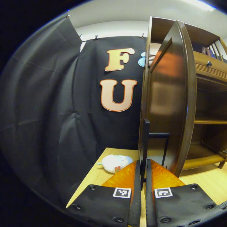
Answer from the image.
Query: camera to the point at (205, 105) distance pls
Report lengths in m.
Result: about 0.510 meters
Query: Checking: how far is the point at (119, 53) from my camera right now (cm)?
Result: about 86.1 centimeters
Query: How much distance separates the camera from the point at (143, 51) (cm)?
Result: about 80.8 centimeters
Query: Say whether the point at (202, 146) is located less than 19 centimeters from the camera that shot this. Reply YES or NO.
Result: NO
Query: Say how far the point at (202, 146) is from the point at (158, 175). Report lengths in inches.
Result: about 28.8 inches
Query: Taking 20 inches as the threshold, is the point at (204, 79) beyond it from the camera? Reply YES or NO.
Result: NO
